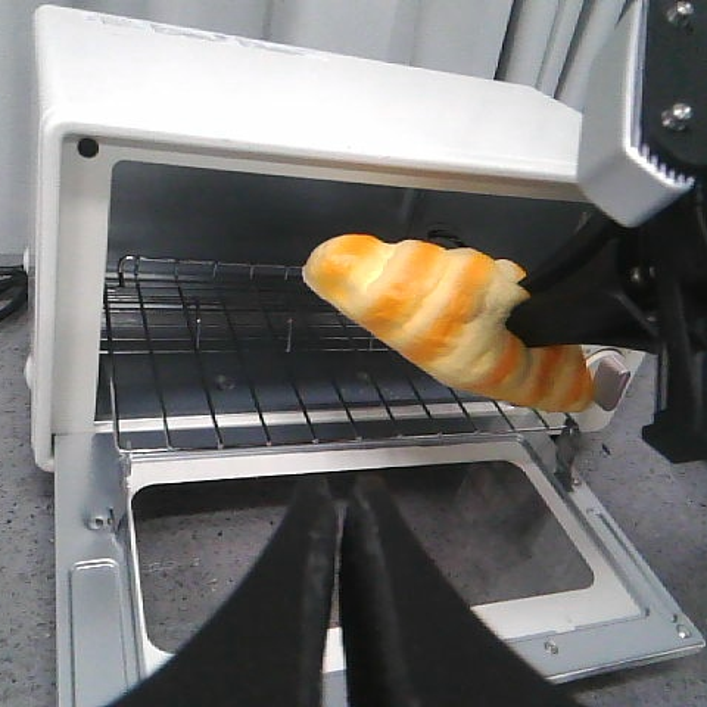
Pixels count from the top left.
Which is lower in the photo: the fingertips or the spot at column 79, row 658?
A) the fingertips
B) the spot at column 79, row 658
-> B
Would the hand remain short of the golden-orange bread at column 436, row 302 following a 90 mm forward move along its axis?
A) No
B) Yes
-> B
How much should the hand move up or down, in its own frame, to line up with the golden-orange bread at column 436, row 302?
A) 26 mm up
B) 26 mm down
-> B
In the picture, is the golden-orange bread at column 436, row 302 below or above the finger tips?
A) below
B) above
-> B
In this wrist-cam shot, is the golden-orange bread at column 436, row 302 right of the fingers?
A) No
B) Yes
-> B
